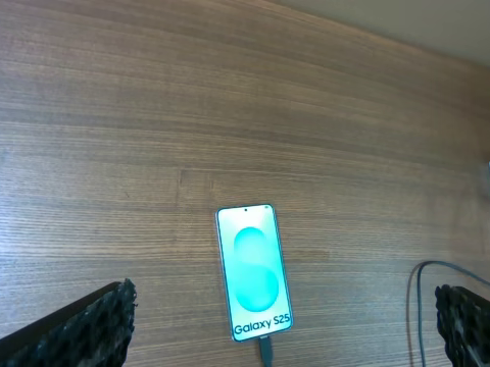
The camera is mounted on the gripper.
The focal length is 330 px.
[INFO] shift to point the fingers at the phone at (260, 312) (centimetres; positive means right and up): [-3.4, -21.5]
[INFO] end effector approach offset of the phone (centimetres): 19.4
